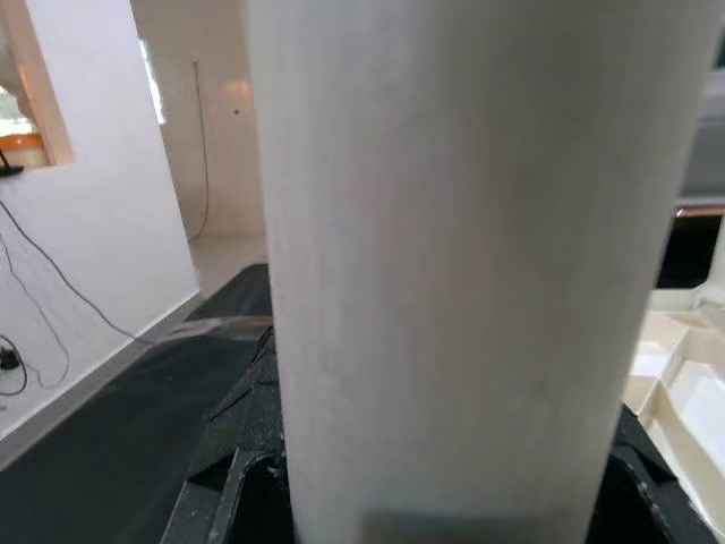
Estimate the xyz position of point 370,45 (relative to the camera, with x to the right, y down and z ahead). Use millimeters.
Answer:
(1, -21, 44)

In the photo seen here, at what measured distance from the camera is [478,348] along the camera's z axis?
0.050 metres

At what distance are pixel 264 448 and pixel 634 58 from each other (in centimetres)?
6.2

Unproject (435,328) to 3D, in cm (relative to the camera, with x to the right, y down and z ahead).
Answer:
(0.8, 0.7, 5.0)

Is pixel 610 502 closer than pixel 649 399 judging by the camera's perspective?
Yes

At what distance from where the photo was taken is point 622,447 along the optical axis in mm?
67

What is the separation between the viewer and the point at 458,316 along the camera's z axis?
50 mm

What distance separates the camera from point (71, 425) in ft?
1.334

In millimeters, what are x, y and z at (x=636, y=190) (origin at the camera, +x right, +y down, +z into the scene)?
(29, -8, 48)

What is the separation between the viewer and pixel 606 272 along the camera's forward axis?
0.050 m

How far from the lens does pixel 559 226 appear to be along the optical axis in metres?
0.047

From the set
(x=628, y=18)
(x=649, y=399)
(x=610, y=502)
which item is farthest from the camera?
(x=649, y=399)

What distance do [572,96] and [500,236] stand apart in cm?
1.5

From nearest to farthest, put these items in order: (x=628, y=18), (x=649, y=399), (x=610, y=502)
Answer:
1. (x=628, y=18)
2. (x=610, y=502)
3. (x=649, y=399)

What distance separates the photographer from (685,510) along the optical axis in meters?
0.060

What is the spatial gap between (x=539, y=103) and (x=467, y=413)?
0.034m

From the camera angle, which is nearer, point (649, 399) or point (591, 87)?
point (591, 87)

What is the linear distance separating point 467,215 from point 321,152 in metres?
0.017

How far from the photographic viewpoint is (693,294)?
1.496 feet

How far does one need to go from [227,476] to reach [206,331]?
0.529 meters

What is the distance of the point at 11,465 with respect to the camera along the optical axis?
0.367m
